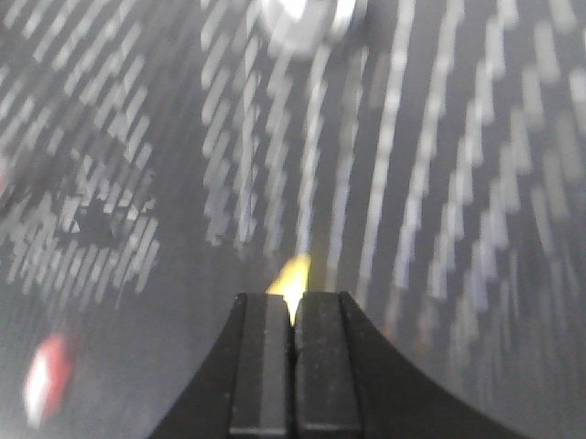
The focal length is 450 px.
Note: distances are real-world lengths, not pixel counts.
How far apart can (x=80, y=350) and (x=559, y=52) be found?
354mm

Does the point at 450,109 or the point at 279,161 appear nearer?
the point at 450,109

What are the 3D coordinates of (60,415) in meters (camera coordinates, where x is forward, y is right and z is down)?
(0.389, -0.196, 0.178)

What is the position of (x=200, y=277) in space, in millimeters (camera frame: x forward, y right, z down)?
(271, -55, 43)

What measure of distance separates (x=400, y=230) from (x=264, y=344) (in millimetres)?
134

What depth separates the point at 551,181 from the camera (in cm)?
18.0

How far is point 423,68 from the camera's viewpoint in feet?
0.61

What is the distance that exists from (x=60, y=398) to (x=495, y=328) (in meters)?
0.35

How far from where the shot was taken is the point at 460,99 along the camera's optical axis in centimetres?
18.3

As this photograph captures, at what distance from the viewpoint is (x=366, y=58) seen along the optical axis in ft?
0.63

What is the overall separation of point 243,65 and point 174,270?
13.2 centimetres

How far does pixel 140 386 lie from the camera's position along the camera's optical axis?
1.093ft

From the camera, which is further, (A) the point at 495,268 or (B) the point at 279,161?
(B) the point at 279,161

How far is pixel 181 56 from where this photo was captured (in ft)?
0.73

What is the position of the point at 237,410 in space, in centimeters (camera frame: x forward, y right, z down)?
(7.2, -0.9, 3.2)

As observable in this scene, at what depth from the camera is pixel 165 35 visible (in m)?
0.22

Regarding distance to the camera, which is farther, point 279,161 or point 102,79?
point 102,79

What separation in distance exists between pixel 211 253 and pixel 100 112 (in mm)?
100

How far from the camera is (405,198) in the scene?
0.20m

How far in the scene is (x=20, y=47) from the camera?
0.26m

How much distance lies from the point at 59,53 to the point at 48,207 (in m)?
0.10

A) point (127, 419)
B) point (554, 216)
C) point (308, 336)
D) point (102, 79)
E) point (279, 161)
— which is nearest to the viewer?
point (308, 336)

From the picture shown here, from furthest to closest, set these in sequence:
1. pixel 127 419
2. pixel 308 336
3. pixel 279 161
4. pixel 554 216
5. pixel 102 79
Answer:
pixel 127 419
pixel 102 79
pixel 279 161
pixel 554 216
pixel 308 336
